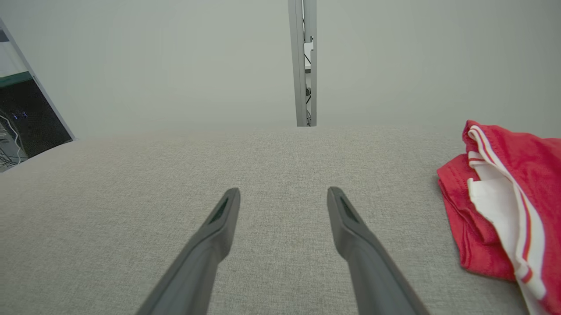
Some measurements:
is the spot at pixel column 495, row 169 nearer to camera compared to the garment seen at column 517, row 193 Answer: no
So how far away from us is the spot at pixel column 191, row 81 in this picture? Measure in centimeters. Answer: 70.6 centimeters
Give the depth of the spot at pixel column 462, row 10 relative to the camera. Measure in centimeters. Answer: 50.3 centimeters
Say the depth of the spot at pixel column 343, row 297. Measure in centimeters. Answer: 16.0 centimeters
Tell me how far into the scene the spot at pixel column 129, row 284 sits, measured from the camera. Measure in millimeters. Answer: 183 millimeters
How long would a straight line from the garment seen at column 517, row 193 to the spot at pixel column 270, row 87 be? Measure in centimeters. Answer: 63.1 centimeters
